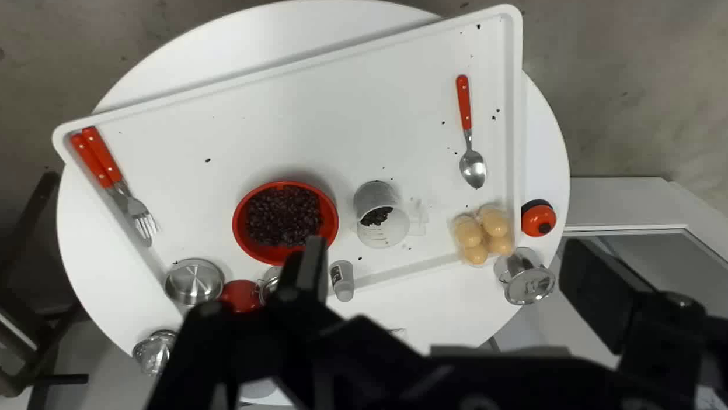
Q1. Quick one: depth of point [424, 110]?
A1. 0.65 meters

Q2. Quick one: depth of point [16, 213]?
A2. 1.49 meters

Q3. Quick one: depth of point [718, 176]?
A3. 1.90 meters

